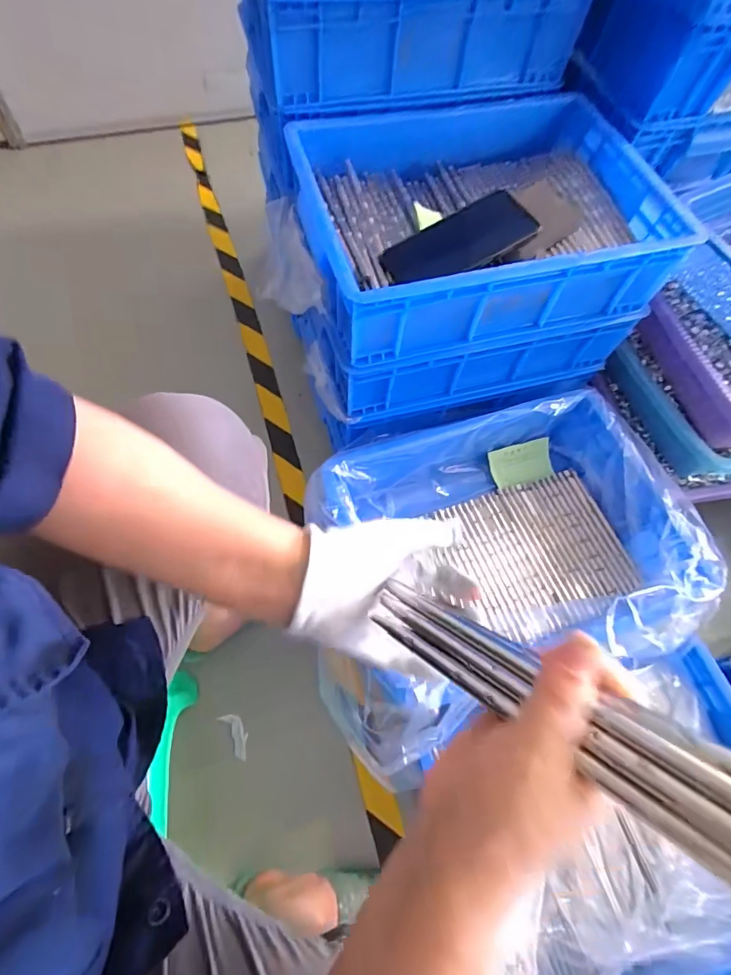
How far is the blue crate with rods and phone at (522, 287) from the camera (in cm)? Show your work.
Edge pixels: (318, 271), (688, 211)
Real size across the line of sight ≈ 46.6 cm
Apparent size = sqrt((688 - 318)^2 + (271 - 211)^2) = 375 px
Focal length ≈ 460 px
Depth = focal length * real size / apparent size = 460 * 46.6 / 375 = 57.2 cm
